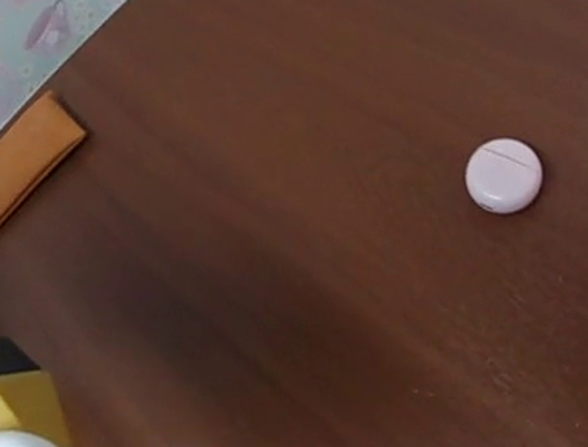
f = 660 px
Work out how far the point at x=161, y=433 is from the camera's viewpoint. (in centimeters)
40.3
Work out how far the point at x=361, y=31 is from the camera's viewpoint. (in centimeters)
51.9
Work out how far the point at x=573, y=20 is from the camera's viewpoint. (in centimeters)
45.1
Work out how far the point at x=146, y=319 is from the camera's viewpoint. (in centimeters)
45.1
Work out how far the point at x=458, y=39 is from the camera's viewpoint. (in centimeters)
48.0
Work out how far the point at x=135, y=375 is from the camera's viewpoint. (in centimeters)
43.1
